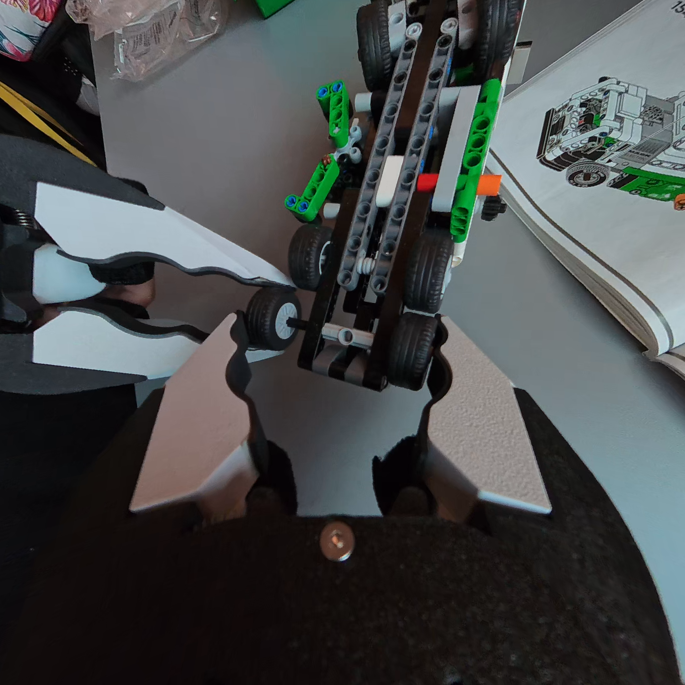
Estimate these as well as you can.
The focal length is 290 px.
<question>How far away from the viewer does the open instruction booklet near <593, 207> sit?
Options: 172 millimeters | 285 millimeters</question>
<answer>172 millimeters</answer>
<question>How far do you reckon the plastic bag near <159, 33> is from the open instruction booklet near <593, 207>?
Options: 214 millimeters | 463 millimeters | 315 millimeters | 146 millimeters</question>
<answer>463 millimeters</answer>
<question>i need the depth for the point at <537, 317>
Options: 114 millimeters | 177 millimeters | 47 millimeters | 73 millimeters</question>
<answer>177 millimeters</answer>
<question>Along the viewing direction, how far away is the plastic bag near <159, 33>?
Options: 318 millimeters | 466 millimeters | 218 millimeters</question>
<answer>318 millimeters</answer>
<question>The point at <566, 142> and the point at <21, 226>: which one is nearer to the camera?
Options: the point at <566, 142> | the point at <21, 226></question>
<answer>the point at <21, 226></answer>
<question>The point at <514, 125> and the point at <71, 48>: which is further from the camera?
Options: the point at <514, 125> | the point at <71, 48></question>
<answer>the point at <71, 48></answer>
